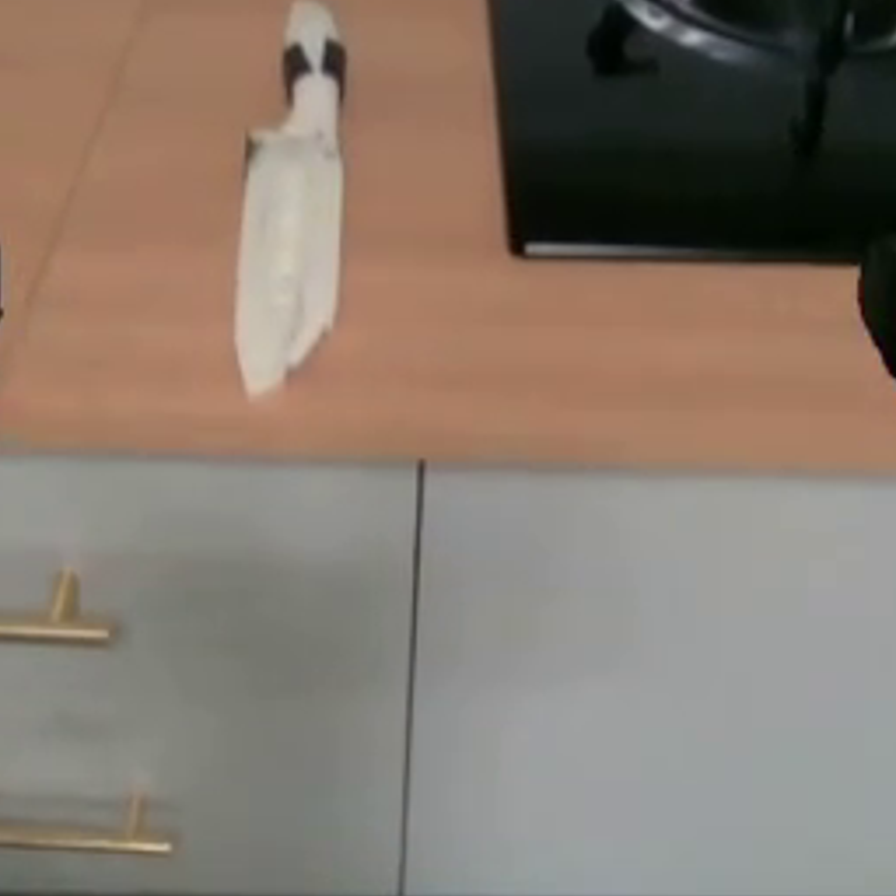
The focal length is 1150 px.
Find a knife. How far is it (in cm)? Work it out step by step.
Location: (288, 208)
Edges: (242, 197), (340, 201)
Apparent size = √((340 - 242)² + (201 - 197)²) = 98 px
Actual size ≈ 4.2 cm
Depth = focal length × actual size / apparent size = 1150 × 4.2 / 98 = 49.3 cm
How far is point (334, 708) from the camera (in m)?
0.597
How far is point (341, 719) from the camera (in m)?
0.603
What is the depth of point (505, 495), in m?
0.449
